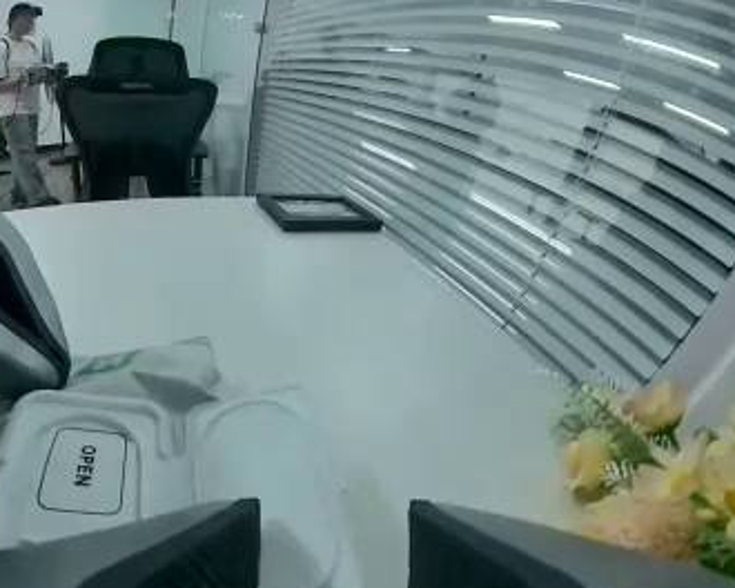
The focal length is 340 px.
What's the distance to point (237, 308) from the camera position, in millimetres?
It's roughly 277 mm from the lens.
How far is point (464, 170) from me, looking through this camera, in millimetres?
Roughly 438 mm from the viewpoint.
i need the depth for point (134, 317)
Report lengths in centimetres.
I'd say 23.0 cm.
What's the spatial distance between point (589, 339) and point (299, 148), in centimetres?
Somewhere around 75.4 cm.
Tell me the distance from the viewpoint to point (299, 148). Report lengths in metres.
I'd estimate 0.815 m.
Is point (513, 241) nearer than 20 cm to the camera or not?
no
